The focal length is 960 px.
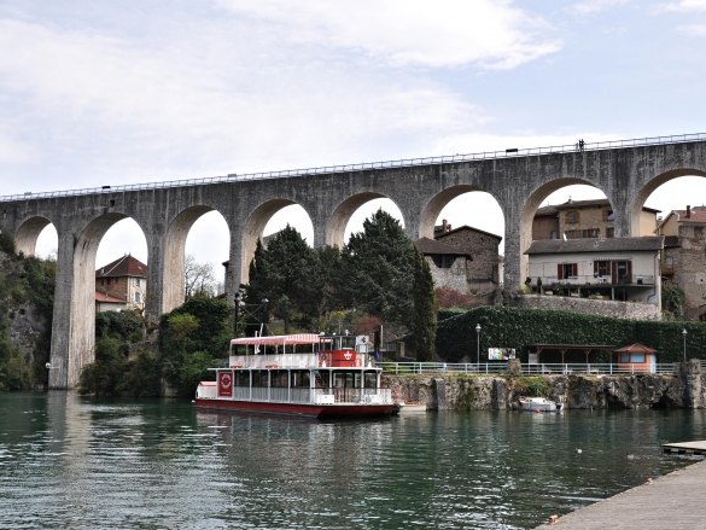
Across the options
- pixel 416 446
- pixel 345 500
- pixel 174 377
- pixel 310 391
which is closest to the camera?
pixel 345 500

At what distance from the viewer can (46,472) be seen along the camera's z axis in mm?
24657

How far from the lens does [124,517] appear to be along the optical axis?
1840 centimetres

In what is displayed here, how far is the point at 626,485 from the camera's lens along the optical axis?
21703 mm

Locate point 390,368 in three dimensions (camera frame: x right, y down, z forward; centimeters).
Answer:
(194, 537, 4949)

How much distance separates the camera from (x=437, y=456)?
90.7 ft

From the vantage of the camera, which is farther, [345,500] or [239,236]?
[239,236]

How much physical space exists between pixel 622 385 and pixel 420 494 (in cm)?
3181

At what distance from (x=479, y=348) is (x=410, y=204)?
17.3 metres

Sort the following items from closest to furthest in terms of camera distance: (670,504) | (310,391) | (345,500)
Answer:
(670,504) < (345,500) < (310,391)

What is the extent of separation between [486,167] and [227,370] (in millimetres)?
26015

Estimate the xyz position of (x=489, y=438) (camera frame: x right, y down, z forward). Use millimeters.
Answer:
(4710, 6003, 32940)

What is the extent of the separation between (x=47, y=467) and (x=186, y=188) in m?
53.1

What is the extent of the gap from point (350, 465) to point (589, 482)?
6.61m

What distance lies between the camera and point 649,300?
6199cm

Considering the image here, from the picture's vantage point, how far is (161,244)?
253ft

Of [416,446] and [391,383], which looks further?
[391,383]

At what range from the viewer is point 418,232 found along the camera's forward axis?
67678 mm

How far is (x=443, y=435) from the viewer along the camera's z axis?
3435 centimetres

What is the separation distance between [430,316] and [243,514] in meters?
35.2

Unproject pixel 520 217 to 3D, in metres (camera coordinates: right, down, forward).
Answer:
(11.30, -3.17, 64.33)

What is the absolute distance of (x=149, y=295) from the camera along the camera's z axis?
77032mm
